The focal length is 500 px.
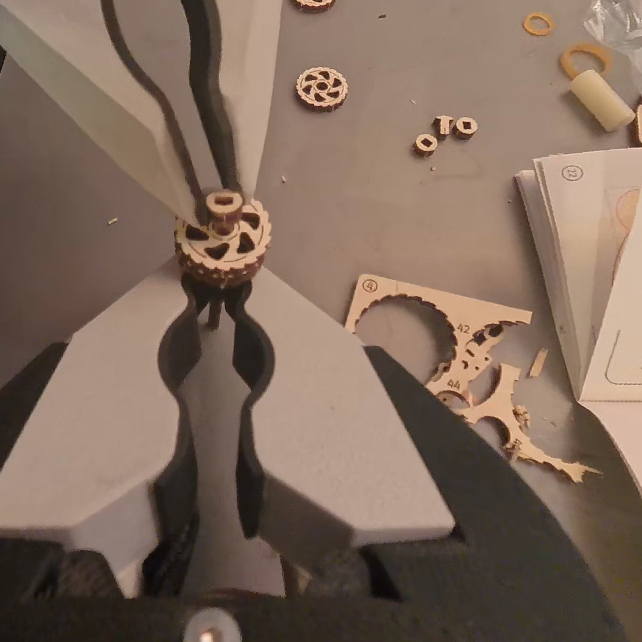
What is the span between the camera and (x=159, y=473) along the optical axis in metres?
0.068

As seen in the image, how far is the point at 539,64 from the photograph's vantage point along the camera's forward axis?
234 mm

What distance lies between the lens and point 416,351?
0.179 m

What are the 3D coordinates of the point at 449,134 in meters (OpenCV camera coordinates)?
(0.049, -0.077, 0.214)

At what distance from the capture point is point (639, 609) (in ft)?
0.538

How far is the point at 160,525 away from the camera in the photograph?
70mm

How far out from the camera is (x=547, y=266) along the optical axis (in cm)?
19.4

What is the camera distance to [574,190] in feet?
0.637

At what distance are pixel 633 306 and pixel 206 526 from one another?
142mm

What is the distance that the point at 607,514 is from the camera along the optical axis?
17.2 centimetres

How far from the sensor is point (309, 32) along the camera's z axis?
223 mm

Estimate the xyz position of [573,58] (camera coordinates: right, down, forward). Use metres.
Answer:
(0.105, -0.115, 0.238)

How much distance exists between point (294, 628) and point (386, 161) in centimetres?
18.2

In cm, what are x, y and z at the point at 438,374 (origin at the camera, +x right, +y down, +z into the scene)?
(3.5, 1.7, 17.3)

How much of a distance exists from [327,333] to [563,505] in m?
0.111
